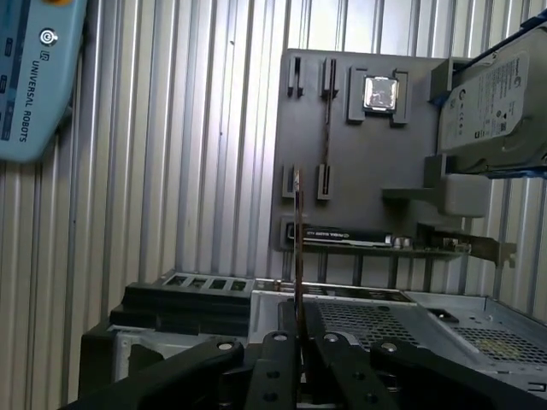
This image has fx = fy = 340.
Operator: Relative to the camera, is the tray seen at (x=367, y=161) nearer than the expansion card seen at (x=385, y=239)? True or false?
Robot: False
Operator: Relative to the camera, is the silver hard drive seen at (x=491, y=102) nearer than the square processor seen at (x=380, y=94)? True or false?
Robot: True
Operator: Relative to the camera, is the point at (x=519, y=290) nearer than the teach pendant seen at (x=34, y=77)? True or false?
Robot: False
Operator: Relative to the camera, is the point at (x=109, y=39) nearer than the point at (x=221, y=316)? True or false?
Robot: False
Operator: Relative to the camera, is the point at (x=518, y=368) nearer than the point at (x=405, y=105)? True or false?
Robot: True
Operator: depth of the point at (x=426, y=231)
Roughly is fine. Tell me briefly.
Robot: The depth is 35 centimetres.
